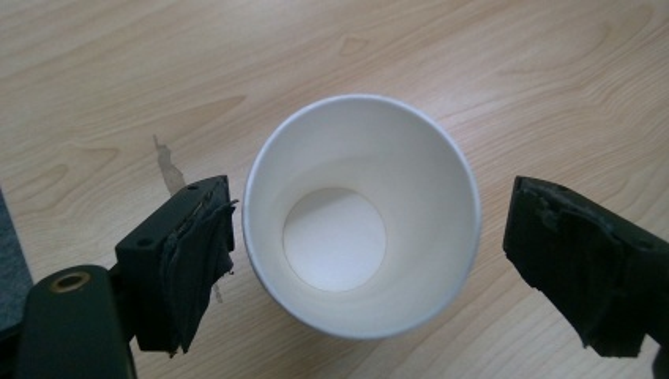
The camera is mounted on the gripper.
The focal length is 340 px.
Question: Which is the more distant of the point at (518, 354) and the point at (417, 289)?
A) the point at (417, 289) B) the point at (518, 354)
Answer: B

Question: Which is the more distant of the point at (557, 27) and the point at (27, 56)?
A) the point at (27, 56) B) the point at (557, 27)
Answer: B

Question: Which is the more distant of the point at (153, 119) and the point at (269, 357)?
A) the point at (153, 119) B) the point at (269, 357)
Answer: A

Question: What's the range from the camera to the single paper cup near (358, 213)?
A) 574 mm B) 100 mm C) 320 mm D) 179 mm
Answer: D

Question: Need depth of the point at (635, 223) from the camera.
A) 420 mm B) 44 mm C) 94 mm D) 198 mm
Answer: D

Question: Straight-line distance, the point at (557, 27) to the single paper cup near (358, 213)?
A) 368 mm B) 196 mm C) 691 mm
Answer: B

